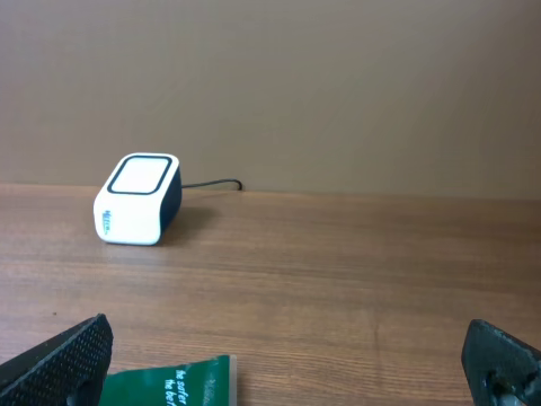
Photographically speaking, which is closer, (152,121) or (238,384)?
(238,384)

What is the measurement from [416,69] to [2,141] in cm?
69.6

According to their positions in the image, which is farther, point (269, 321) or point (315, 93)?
point (315, 93)

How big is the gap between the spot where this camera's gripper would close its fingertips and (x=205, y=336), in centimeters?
26.5

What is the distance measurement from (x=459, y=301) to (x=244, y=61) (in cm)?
42.9

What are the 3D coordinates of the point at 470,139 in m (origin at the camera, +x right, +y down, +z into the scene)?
(0.313, -0.100, 0.554)

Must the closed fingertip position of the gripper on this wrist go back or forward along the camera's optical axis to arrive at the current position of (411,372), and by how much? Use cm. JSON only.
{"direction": "forward", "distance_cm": 19.9}

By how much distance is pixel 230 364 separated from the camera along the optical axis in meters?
0.300

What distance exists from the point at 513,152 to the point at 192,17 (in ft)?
1.738

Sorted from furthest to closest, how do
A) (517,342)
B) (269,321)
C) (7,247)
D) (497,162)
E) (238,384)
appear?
(497,162)
(7,247)
(269,321)
(238,384)
(517,342)

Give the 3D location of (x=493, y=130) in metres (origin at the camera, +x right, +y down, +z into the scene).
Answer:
(0.343, -0.112, 0.544)

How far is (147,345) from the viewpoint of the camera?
329 mm

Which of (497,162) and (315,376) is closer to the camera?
(315,376)

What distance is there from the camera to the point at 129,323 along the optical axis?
35.5 centimetres

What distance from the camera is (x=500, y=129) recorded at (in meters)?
0.542

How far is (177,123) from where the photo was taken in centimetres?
60.1

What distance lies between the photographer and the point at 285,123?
1.899 feet

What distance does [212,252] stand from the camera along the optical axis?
1.526 ft

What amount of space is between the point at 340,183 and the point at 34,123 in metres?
0.527

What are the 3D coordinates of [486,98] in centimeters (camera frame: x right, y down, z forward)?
(32.1, -15.5, 52.5)

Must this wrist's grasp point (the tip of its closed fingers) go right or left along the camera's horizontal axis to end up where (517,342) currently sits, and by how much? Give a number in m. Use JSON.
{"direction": "right", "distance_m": 0.048}

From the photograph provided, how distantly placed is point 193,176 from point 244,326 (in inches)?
13.85

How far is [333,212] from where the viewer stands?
21.92 inches

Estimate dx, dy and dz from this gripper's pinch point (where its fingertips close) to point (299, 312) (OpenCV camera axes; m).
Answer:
(0.025, 0.074, 0.266)

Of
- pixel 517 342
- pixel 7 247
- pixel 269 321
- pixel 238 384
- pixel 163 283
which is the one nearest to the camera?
pixel 517 342

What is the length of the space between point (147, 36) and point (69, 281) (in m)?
0.360

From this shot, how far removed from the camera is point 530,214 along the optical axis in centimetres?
53.8
